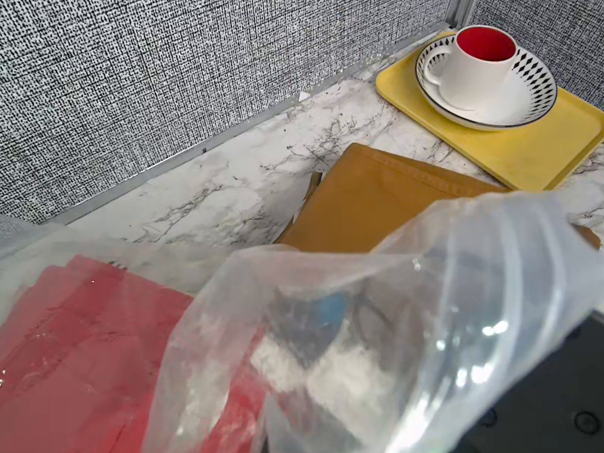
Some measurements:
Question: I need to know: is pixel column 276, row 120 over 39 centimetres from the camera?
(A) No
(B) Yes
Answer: (B) Yes

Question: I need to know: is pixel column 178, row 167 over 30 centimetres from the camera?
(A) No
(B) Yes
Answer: (B) Yes

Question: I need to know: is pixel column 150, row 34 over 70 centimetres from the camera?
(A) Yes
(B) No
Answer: (B) No

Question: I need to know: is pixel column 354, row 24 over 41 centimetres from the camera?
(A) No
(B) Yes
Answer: (B) Yes

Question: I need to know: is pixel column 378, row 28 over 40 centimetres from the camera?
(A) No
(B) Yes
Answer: (B) Yes

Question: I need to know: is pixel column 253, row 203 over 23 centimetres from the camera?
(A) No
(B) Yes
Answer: (B) Yes

